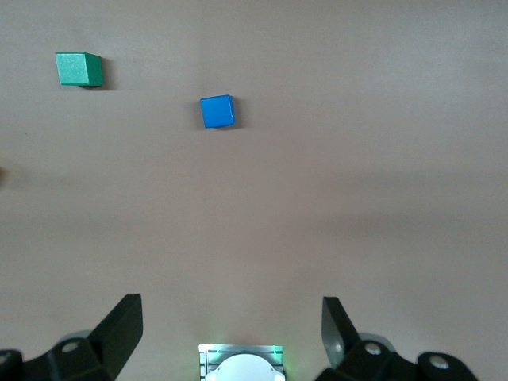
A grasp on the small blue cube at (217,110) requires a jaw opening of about 5 cm.
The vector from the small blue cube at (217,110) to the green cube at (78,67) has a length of 23 cm.
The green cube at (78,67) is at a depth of 49 cm.
